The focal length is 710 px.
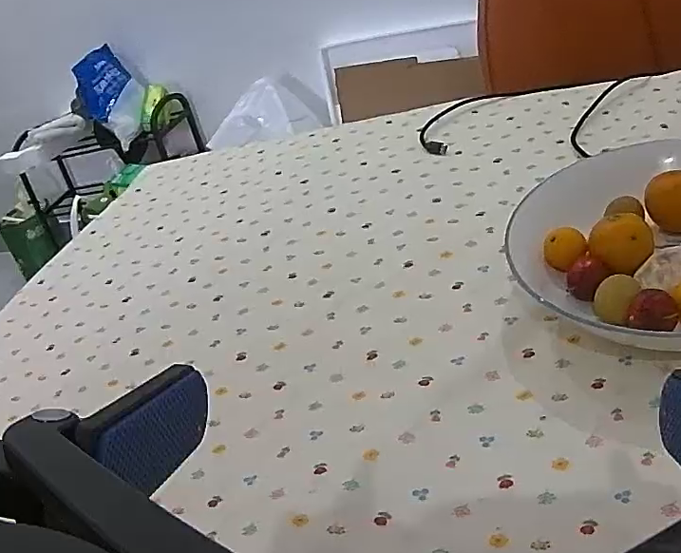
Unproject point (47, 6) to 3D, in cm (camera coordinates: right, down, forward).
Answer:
(-99.8, -85.9, 209.3)

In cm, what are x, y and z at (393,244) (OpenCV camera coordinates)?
(3.8, -2.3, 50.3)

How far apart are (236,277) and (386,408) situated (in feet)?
0.679

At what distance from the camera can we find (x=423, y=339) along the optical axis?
15.79 inches

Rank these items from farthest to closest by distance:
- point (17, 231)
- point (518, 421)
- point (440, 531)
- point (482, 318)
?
point (17, 231), point (482, 318), point (518, 421), point (440, 531)

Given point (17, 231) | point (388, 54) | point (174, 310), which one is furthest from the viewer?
point (17, 231)

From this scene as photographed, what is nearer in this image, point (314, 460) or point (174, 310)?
point (314, 460)

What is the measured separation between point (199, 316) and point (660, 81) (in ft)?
1.527

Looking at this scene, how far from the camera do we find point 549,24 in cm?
73.4

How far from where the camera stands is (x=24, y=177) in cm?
223.1

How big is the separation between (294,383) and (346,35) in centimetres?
167.1

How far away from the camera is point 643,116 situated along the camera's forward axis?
0.558 m

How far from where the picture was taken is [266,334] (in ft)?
1.491

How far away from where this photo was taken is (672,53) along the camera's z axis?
2.537 feet

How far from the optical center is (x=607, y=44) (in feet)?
2.489

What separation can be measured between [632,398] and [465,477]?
0.088 metres

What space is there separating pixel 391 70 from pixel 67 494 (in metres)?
1.883

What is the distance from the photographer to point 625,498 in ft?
0.890

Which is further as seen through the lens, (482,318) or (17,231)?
(17,231)

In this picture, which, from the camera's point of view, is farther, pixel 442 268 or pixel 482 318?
pixel 442 268

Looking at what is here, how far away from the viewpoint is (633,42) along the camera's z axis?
2.524ft

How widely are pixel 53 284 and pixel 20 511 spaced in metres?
0.570

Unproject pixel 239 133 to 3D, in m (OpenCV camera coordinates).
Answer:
(-0.281, -0.387, 1.915)
